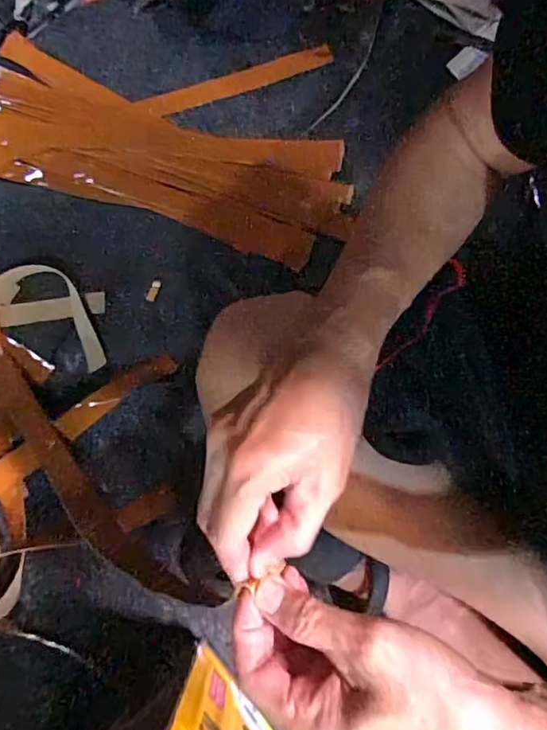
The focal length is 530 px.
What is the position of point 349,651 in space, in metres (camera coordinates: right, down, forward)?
(0.037, 0.138, 0.282)

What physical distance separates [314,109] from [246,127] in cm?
9.0

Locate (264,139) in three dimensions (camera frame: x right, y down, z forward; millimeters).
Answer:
(-12, -281, 636)

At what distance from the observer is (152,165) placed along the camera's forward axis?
63.0cm

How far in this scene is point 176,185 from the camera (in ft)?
2.074

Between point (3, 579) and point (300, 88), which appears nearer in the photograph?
point (3, 579)

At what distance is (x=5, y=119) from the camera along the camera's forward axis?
621mm

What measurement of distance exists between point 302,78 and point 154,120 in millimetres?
195

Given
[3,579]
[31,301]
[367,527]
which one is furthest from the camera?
[31,301]

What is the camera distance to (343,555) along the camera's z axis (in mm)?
491

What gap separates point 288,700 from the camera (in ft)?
0.932

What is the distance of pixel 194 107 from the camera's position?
63.2 cm

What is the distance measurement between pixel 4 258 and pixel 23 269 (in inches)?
1.11

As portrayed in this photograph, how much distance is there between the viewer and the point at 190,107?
0.633 meters

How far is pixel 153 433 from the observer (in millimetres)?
544

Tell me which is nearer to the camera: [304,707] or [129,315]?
[304,707]

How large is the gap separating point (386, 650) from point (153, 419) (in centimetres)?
33.3

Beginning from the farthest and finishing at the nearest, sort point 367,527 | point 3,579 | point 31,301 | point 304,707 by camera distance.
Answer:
point 31,301 → point 3,579 → point 367,527 → point 304,707

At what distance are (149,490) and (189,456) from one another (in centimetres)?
4.8

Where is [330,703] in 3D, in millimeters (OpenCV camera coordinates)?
(27, 161, 281)

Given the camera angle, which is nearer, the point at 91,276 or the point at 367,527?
the point at 367,527

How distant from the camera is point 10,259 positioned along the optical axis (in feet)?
1.977

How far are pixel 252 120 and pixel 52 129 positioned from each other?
9.83 inches
